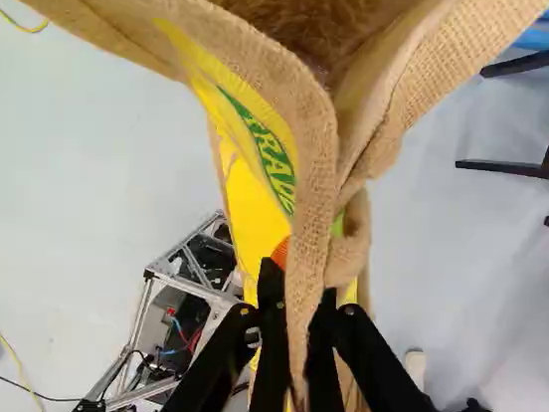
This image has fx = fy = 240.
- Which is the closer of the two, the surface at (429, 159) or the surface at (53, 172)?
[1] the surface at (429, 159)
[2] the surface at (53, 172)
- [1] the surface at (429, 159)
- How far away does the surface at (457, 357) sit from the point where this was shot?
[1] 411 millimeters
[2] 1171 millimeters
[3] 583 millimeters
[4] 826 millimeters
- [2] 1171 millimeters
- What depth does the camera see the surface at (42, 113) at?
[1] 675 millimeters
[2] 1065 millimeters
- [2] 1065 millimeters
